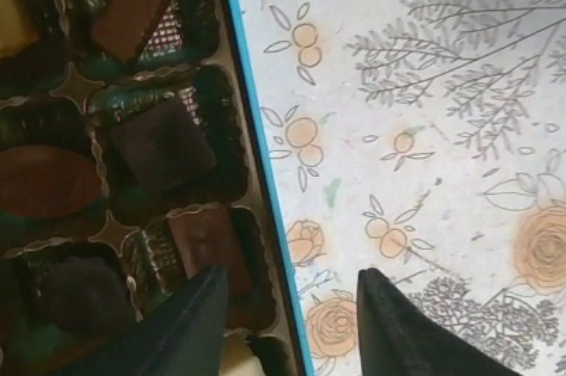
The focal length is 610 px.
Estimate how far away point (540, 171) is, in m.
0.26
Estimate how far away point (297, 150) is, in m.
0.24
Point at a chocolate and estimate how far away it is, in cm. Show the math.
Pixel: (40, 180)
Edge pixels: (40, 145), (40, 218)
Size in pixels = 218 - 145 = 73 px
Actual size ≈ 2.3 cm
Depth = focal length × actual size / size in pixels = 610 × 2.3 / 73 = 19.2 cm
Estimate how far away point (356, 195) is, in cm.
24.4
